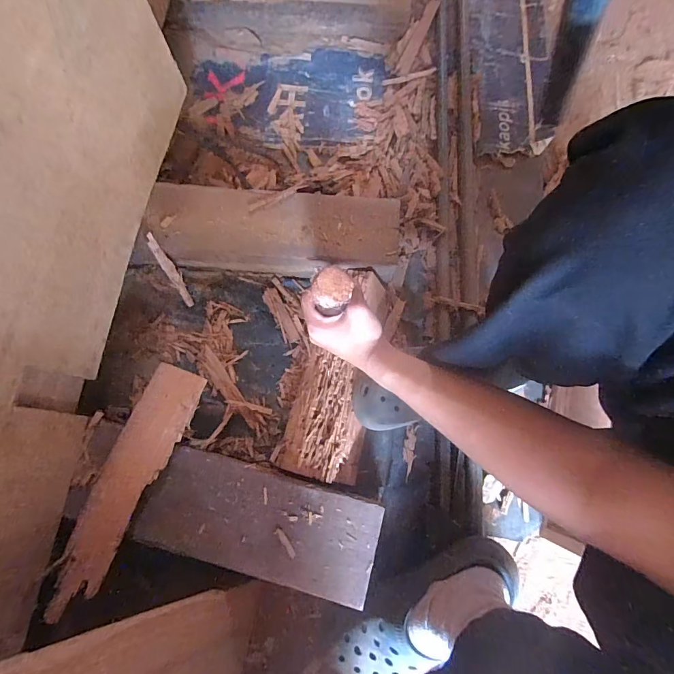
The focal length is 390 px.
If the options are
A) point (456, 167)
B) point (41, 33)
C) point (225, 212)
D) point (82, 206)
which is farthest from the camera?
point (456, 167)

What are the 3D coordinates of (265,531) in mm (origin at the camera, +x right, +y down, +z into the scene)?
(-85, 231, 466)

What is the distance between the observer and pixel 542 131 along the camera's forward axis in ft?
2.365

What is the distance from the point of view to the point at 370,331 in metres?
0.414

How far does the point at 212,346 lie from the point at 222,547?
0.910ft

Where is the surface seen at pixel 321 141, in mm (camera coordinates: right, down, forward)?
(-30, -364, 733)

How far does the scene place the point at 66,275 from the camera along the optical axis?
1.501ft

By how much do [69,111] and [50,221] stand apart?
0.413 ft

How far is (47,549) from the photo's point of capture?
44.0 centimetres

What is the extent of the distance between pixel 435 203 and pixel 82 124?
1.652ft

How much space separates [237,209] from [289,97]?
12.37 inches

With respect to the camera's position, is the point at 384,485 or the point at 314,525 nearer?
the point at 314,525

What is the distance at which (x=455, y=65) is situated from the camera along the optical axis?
2.479ft

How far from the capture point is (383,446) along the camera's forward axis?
57.4 centimetres

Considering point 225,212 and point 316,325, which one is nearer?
point 316,325

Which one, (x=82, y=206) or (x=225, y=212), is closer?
(x=82, y=206)

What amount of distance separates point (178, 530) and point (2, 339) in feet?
0.908

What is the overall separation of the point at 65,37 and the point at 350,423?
551 millimetres

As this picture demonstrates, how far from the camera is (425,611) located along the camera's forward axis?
0.433 m

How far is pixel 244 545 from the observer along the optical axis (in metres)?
0.462

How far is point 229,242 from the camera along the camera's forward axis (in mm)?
585

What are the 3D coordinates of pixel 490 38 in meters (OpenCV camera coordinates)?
(0.304, -0.591, 0.778)

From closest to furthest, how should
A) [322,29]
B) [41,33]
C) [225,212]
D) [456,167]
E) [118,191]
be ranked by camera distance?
[41,33]
[118,191]
[225,212]
[456,167]
[322,29]
